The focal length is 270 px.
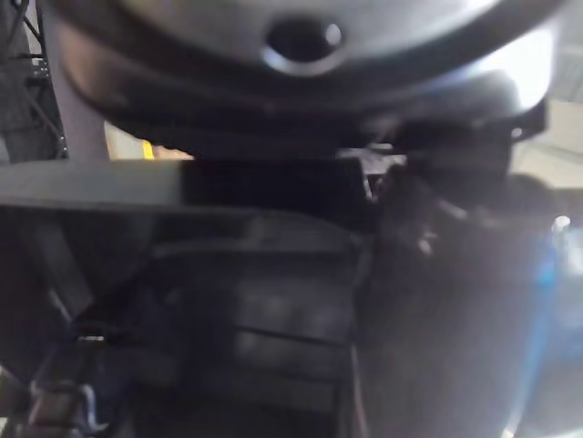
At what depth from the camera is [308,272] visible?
0.269 ft

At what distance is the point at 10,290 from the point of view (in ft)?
0.346

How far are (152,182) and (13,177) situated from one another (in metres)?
0.061

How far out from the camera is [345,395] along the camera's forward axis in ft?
0.295

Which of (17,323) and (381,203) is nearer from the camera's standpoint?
(381,203)

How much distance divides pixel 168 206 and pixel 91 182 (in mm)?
33

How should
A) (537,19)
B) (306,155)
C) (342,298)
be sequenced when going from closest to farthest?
(537,19)
(306,155)
(342,298)

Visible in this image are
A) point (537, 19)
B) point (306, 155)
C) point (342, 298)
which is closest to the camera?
point (537, 19)

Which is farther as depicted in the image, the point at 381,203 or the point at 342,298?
the point at 342,298

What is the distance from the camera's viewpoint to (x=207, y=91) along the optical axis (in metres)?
0.049

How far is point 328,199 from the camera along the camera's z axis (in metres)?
0.067

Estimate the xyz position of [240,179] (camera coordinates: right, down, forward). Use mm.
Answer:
(-17, -15, 74)

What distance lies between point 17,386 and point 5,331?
0.022 m

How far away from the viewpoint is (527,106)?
0.163 ft

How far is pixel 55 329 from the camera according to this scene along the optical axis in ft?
0.373

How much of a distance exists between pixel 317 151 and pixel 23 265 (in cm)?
12.8

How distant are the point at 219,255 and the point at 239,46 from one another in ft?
0.213

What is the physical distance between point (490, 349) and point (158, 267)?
0.100 metres

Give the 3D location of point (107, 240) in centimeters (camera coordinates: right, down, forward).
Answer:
(-7.1, 0.3, 9.9)

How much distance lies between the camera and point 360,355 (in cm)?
6.6

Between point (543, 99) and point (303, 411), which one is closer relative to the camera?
point (543, 99)

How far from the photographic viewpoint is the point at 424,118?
5.0cm

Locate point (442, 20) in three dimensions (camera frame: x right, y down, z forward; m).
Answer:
(0.021, -0.032, 0.040)
